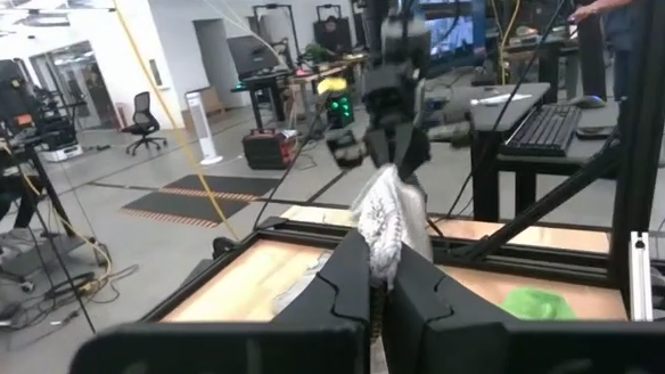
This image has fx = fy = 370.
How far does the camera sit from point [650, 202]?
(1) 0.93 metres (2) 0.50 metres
2
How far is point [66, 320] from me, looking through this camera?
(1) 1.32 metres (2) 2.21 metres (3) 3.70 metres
2
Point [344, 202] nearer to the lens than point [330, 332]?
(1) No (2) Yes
1
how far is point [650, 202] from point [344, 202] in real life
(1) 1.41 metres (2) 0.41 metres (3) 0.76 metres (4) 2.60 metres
4
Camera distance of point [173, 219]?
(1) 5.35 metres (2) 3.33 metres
2
